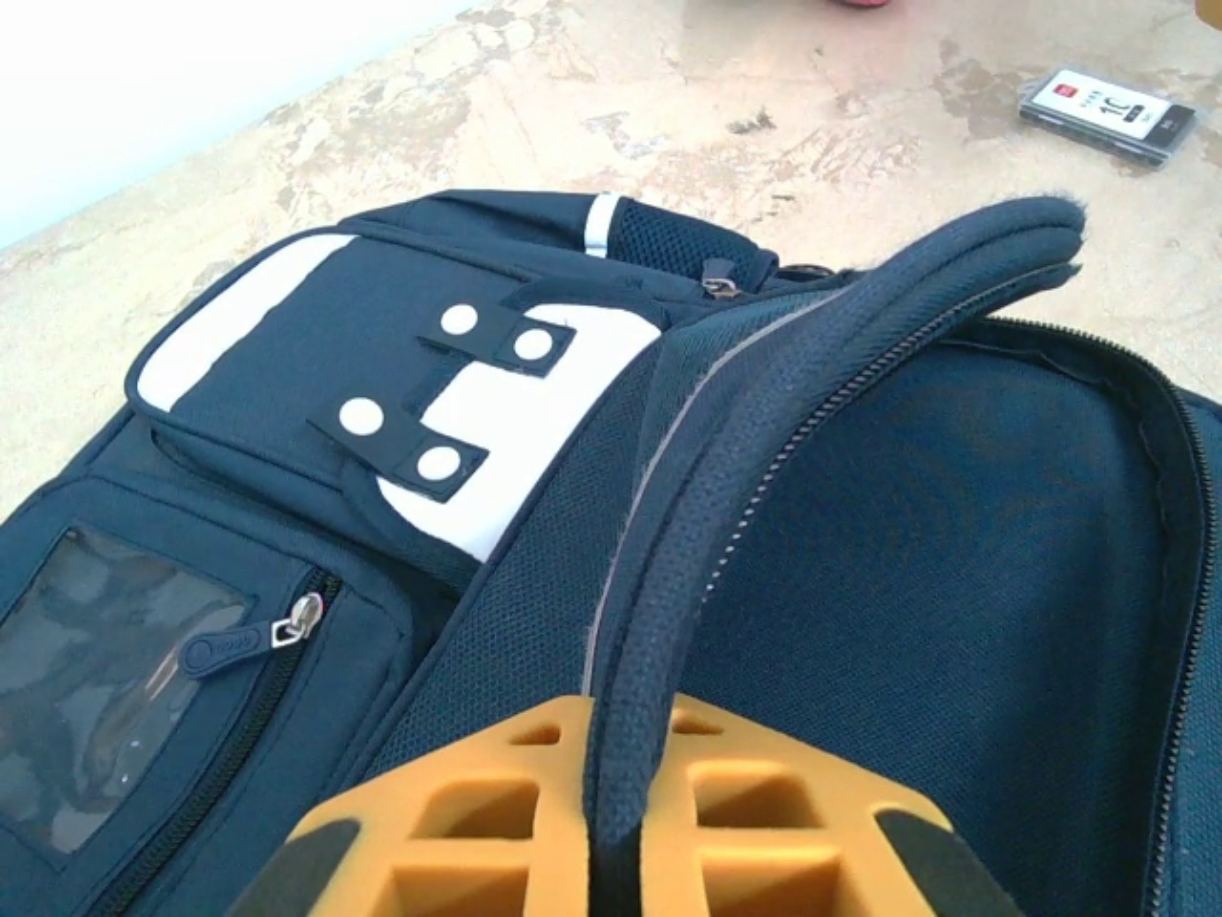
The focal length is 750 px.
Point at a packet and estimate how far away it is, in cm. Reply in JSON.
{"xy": [1110, 111], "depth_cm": 46.3}
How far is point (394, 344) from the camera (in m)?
0.258
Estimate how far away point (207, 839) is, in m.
0.188
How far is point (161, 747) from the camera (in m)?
0.200
